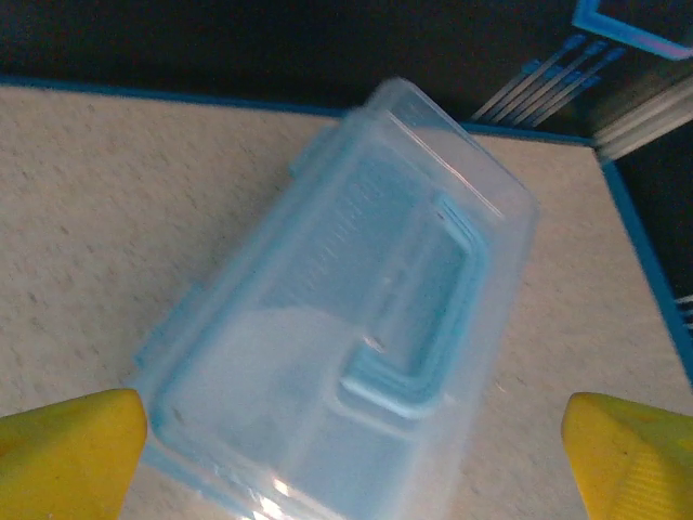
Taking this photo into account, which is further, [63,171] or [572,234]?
[572,234]

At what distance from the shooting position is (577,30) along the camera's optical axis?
0.403m

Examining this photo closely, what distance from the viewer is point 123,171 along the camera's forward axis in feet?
0.966

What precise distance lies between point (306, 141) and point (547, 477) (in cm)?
37.3

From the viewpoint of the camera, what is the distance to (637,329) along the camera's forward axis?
51.9cm

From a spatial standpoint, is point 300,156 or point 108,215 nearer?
point 108,215

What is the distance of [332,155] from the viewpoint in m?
0.235

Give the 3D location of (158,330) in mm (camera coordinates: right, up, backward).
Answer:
(-119, -45, -265)

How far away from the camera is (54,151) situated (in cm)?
27.8

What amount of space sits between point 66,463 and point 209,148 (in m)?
0.295

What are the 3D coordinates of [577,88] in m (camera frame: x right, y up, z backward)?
(0.277, 0.205, -0.500)

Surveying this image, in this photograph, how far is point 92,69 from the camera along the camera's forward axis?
314mm

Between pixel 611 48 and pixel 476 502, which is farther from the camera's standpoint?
pixel 611 48

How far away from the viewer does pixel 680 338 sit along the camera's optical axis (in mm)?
559

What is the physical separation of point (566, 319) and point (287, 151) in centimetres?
34.8

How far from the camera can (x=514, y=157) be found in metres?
0.518
